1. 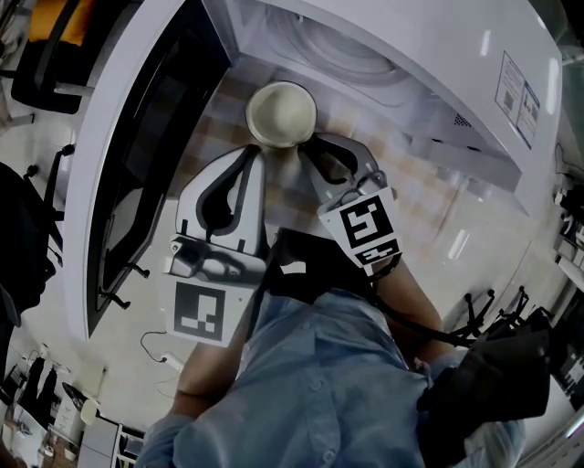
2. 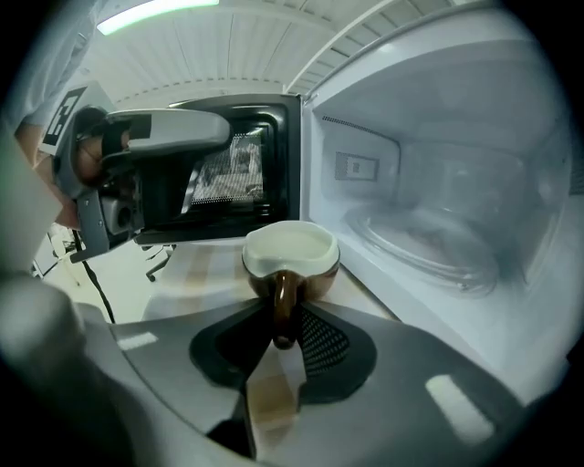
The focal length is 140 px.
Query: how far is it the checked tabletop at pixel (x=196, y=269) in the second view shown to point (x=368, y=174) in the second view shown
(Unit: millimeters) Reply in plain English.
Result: The 3D distance between the checked tabletop at pixel (x=196, y=269) in the second view shown and point (x=368, y=174) in the second view shown comes to 385 millimeters.
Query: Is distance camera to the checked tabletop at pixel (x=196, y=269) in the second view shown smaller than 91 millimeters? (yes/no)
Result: no
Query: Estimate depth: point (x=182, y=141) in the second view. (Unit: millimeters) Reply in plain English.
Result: The camera sees point (x=182, y=141) in the second view at a depth of 71 millimeters.
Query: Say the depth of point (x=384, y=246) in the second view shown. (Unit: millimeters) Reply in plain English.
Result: From the lens, point (x=384, y=246) in the second view shown is about 135 millimeters away.
